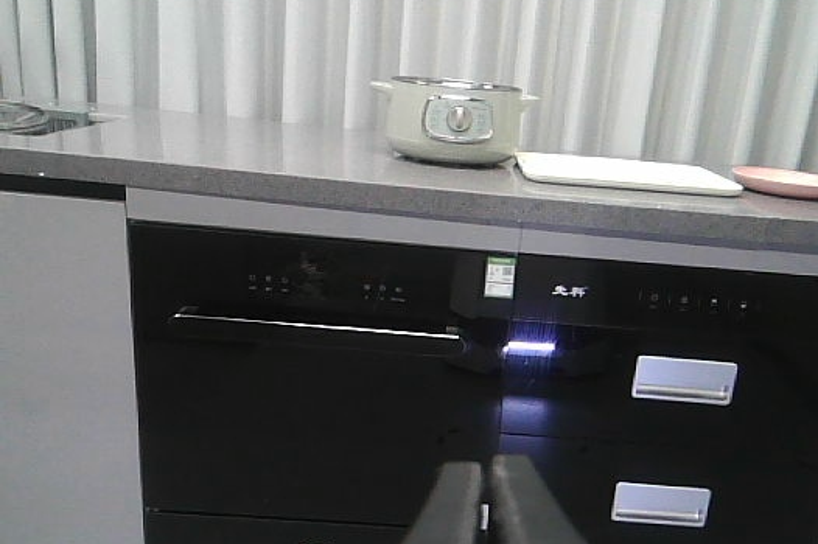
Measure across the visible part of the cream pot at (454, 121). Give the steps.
Physical size ≈ 22.8 cm
Endpoints: (388, 115), (519, 127)
Size in the image = √((519 - 388)² + (127 - 115)²) = 132 px
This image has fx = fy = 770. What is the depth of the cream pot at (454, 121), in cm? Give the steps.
Distance from the camera = focal length × physical size / size in the image = 770 × 22.8 / 132 = 133.0 cm
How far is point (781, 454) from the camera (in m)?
1.293
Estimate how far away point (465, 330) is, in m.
1.207
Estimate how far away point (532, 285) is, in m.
1.185
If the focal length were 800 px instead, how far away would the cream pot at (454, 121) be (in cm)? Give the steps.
Distance from the camera = focal length × physical size / size in the image = 800 × 22.8 / 132 = 138.2 cm
